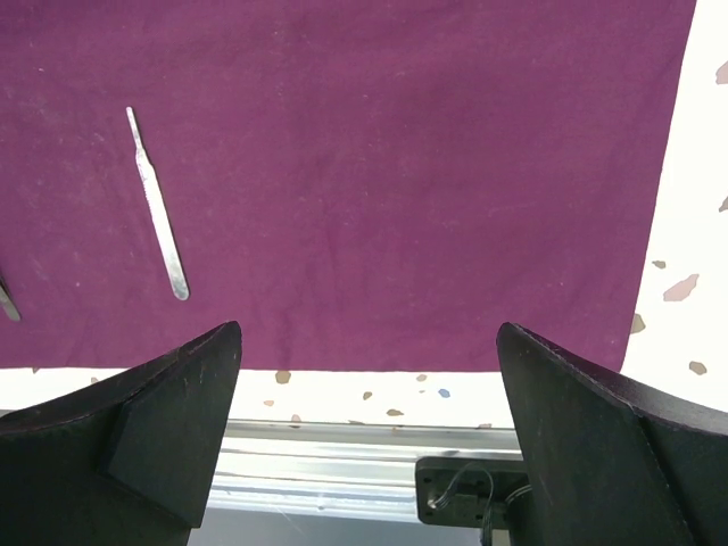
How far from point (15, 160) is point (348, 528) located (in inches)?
14.98

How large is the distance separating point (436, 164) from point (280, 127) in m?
0.087

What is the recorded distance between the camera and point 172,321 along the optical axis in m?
0.319

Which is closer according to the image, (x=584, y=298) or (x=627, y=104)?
(x=627, y=104)

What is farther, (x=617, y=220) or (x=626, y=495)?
(x=617, y=220)

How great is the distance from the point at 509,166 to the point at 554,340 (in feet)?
0.385

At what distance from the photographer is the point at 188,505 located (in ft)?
0.350

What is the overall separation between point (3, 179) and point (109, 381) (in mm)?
275

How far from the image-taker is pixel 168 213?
0.913 feet

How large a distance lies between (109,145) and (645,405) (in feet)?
0.960

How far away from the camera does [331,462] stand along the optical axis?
1.200ft

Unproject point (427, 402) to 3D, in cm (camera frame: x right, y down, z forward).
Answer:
(3.9, 8.9, 32.5)

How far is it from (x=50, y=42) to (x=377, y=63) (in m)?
0.177

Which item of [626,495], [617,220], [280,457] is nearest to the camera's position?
[626,495]

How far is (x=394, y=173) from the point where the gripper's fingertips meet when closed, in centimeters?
12.5

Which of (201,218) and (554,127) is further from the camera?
(201,218)

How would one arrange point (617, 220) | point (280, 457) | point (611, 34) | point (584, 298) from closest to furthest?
point (611, 34) < point (617, 220) < point (584, 298) < point (280, 457)

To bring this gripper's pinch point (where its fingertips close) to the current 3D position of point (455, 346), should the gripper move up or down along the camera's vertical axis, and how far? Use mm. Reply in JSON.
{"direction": "down", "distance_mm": 26}

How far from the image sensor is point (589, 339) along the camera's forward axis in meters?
0.280

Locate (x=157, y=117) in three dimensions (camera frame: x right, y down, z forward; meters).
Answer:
(-0.122, -0.092, 0.250)

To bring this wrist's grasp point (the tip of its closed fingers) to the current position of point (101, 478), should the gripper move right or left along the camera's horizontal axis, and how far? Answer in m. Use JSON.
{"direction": "left", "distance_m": 0.043}

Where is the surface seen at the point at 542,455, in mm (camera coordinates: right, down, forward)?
(42, 44, 111)

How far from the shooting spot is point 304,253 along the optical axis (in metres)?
0.279

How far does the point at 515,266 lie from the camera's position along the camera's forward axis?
0.865ft

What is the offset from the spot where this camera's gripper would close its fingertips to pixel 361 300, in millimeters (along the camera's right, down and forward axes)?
(-6, -4, 140)

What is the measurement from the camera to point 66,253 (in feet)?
0.994

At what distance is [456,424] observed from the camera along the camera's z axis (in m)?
0.332
